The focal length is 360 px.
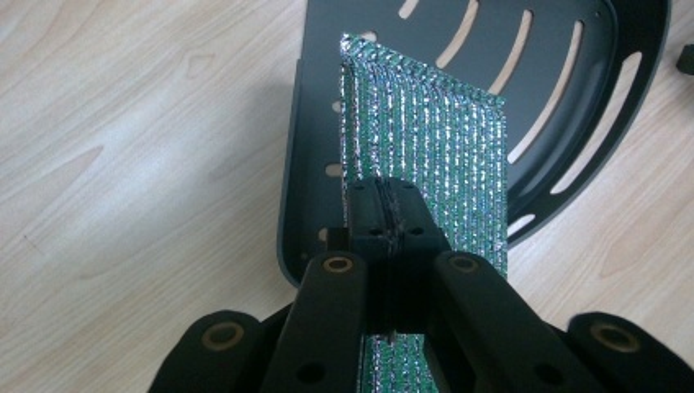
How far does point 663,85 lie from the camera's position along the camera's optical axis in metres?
0.261

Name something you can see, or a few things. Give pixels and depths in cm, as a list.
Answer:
- dark tray (573, 99): 24.8 cm

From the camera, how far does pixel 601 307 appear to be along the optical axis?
249 millimetres

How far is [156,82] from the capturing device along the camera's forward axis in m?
0.209

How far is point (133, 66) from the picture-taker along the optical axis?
0.207 meters

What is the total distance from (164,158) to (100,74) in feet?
0.196

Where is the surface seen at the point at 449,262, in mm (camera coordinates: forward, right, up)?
(74, 21, -14)

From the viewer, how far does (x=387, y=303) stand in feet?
0.276

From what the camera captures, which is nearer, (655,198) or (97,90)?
(97,90)

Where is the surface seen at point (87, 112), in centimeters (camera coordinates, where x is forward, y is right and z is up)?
(20.3, -14.9, 4.9)

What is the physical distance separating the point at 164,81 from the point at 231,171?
6.6cm

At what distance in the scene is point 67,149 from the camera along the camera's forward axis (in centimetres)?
20.1

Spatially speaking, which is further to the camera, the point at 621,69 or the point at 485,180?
the point at 621,69

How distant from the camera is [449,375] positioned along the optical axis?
69mm

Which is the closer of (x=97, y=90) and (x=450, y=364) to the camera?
(x=450, y=364)

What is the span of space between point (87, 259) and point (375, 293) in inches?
7.67

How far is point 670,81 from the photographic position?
262mm

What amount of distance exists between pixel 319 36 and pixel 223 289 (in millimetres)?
166
